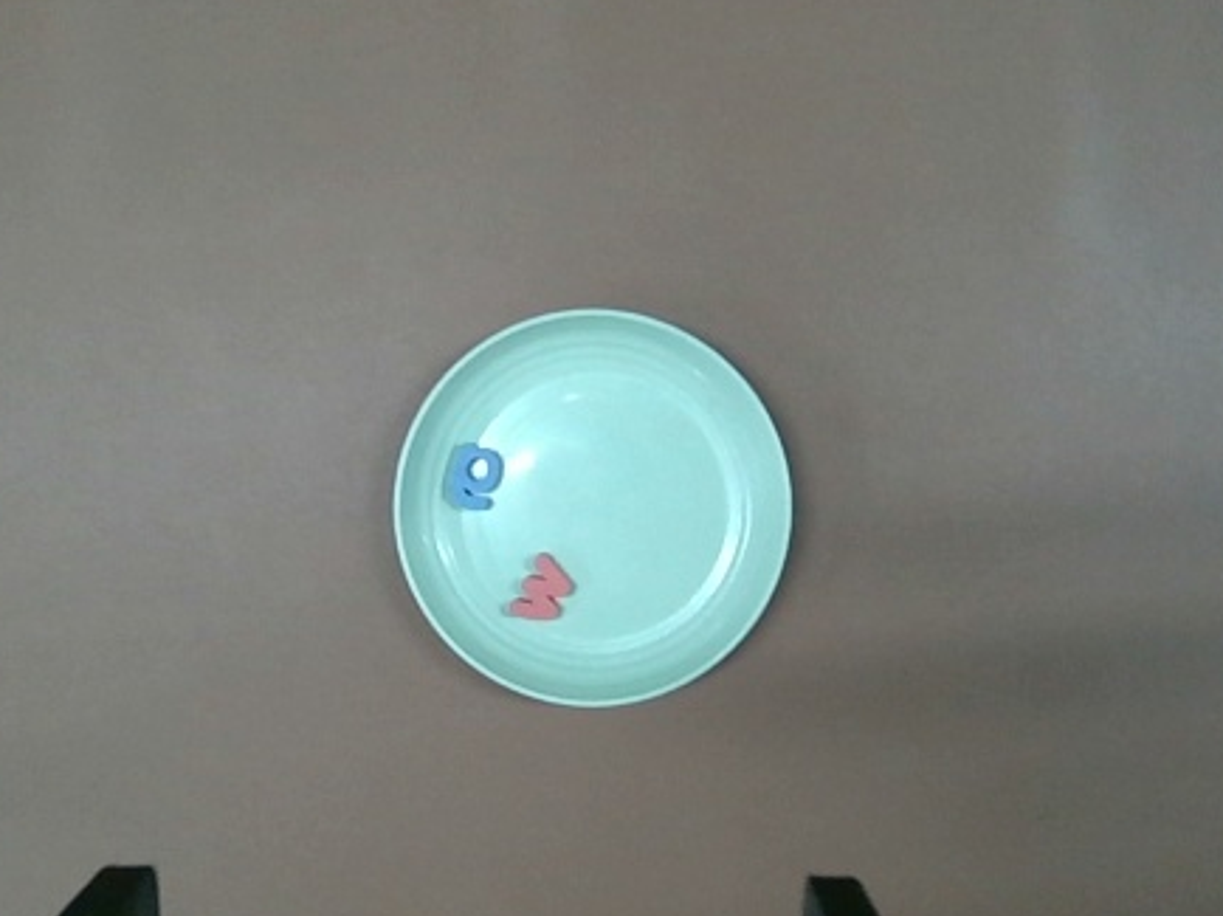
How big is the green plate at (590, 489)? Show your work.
True size ≈ 20.0 cm
Edge pixels: (593, 311), (593, 706)
Apparent size = 706 - 311 = 395 px
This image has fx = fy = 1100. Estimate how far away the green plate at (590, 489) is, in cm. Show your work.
Depth = focal length × true size / apparent size = 1100 × 20.0 / 395 = 55.7 cm
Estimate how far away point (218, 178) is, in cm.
57.9
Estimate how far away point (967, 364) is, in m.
0.56
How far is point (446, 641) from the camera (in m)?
0.56
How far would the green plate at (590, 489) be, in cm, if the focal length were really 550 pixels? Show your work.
Depth = focal length × true size / apparent size = 550 × 20.0 / 395 = 27.8 cm
